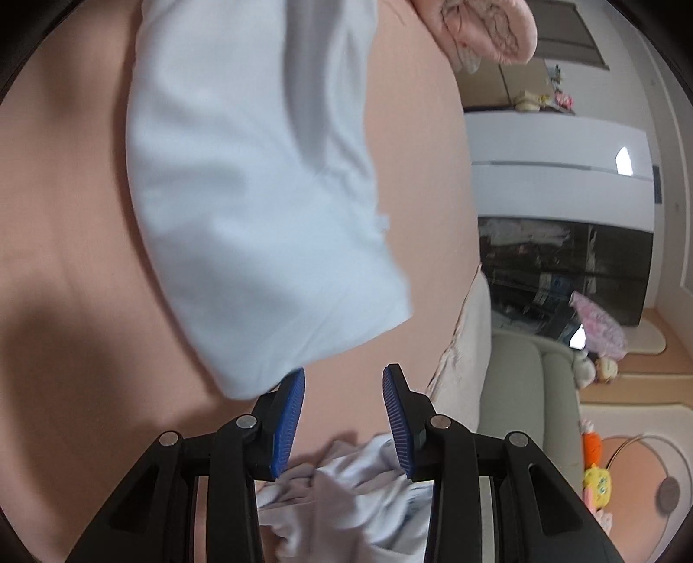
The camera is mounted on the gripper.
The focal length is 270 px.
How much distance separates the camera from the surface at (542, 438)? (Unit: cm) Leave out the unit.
68.3
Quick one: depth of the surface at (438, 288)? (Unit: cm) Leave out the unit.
42.2
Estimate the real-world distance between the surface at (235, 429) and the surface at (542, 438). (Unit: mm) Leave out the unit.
1044
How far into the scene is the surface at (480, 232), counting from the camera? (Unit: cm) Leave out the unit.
165.0
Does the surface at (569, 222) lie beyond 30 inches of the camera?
yes
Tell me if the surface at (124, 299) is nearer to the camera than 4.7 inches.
yes
